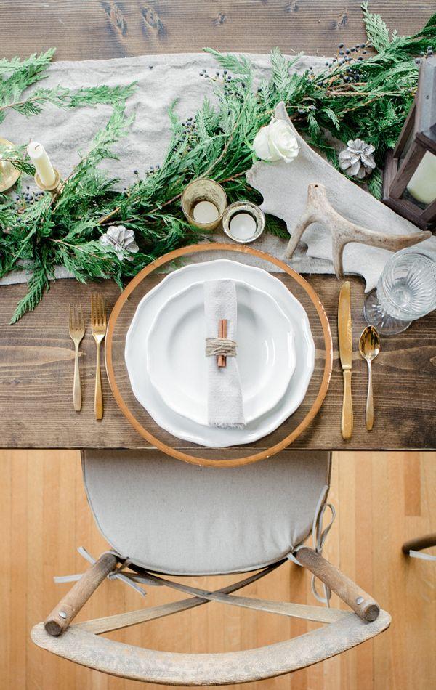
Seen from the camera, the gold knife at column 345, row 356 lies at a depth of 116 centimetres.
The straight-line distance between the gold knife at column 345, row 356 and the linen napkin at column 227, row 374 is 20 centimetres.
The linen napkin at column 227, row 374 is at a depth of 106 centimetres.
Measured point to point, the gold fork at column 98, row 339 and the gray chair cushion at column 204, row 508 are 40 centimetres apart.
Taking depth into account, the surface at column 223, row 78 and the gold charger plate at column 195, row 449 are 60 centimetres apart.
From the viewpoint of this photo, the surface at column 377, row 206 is 120 centimetres away.
